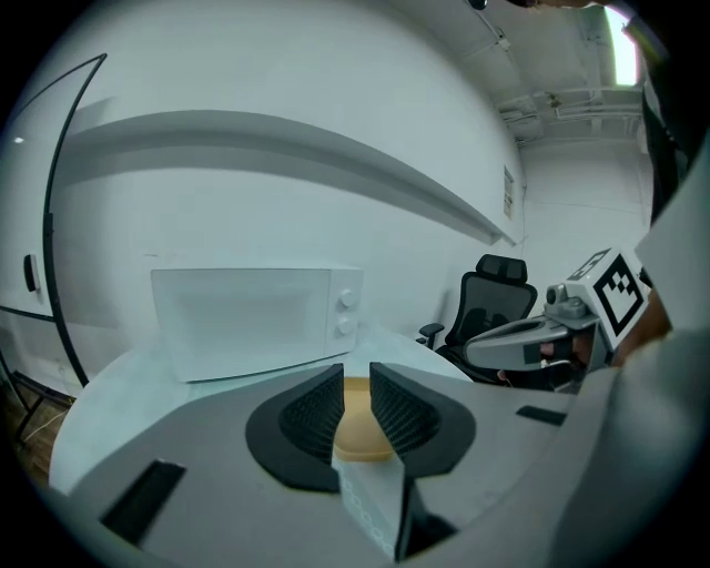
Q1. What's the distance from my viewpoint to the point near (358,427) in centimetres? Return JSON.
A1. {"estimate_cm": 24.7}

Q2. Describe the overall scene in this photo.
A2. A fisheye view shows a white room with a white microwave on a round white table. Dark gripper fingers are in the foreground near a tan object, and a black office chair stands behind the table. On the right is another gripper-like device carrying a cube with a black-and-white marker.

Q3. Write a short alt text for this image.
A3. Gripper's view of a microwave on a white table

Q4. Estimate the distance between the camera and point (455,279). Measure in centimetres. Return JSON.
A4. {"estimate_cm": 131.2}

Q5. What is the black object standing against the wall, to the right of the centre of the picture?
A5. An office chair

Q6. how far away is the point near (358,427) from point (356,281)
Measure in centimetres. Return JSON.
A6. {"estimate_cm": 31.5}

